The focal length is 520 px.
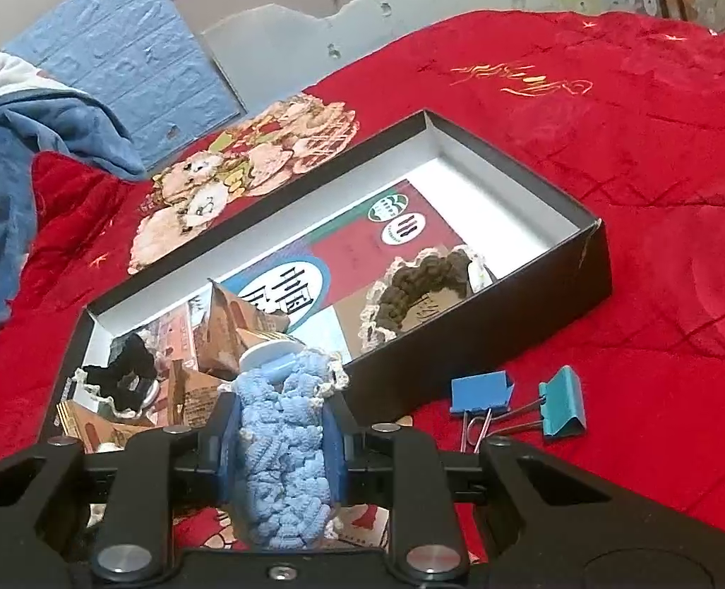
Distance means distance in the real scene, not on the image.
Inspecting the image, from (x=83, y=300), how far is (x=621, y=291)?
20.34 inches

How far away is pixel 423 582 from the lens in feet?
0.181

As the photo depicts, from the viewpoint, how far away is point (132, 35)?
0.885 meters

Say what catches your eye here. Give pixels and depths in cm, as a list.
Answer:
- light blue crocheted scrunchie [284,468]: 12.5 cm
- brown scrunchie [426,285]: 27.7 cm
- red bedspread [672,185]: 25.2 cm

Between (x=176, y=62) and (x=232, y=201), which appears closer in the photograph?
(x=232, y=201)

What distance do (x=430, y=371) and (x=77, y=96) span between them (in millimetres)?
817

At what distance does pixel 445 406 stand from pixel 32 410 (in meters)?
0.340

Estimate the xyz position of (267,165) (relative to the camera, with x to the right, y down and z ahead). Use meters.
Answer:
(-0.106, -0.146, 0.577)

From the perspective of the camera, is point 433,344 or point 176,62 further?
point 176,62

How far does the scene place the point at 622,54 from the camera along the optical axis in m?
0.413

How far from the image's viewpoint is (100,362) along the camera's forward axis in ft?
1.220

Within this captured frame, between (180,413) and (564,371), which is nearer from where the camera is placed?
(564,371)

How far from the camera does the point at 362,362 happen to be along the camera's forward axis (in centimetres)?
21.0

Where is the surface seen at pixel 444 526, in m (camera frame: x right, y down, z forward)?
(0.012, 0.031, 0.066)

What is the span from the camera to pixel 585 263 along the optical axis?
0.695 ft

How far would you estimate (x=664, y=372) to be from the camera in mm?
183

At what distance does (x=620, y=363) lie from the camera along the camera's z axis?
7.77 inches

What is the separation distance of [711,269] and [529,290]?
0.092 meters
